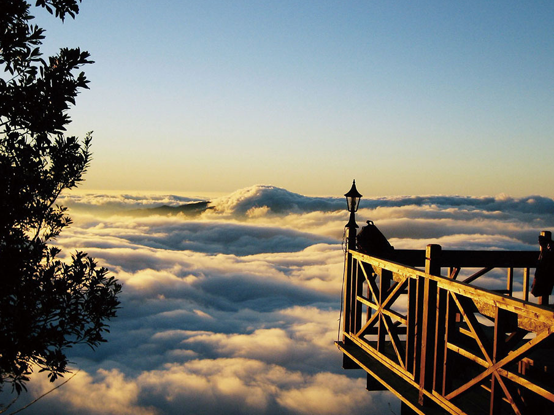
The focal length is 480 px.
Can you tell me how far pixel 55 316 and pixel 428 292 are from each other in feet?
15.4

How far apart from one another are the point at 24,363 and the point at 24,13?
4234mm

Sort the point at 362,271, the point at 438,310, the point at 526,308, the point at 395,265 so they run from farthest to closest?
the point at 362,271, the point at 395,265, the point at 438,310, the point at 526,308

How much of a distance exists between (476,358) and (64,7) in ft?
21.2

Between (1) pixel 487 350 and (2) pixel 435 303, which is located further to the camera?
(2) pixel 435 303

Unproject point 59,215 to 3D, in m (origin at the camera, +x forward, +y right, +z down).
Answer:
(7.14, -3.25, 0.12)

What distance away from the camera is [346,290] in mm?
9792

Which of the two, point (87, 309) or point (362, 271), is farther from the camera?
point (362, 271)

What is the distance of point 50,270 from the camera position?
602cm

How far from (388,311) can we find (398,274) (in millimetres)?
727

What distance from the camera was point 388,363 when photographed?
7628mm

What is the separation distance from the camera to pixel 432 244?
5.99 meters

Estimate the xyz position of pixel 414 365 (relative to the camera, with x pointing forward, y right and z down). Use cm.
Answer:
(662, 190, 219)

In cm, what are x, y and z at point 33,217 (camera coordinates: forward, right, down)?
(645, -329, 13)

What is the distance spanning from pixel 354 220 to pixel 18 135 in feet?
20.7

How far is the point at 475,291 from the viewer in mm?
5166

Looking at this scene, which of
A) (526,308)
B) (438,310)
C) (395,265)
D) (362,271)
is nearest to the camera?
(526,308)

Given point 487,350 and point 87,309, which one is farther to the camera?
point 87,309

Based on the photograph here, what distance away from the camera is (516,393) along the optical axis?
4.65m

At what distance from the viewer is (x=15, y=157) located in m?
5.87

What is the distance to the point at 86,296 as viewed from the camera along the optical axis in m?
6.40

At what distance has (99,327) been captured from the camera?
6.39m

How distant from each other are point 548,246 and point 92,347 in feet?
20.2
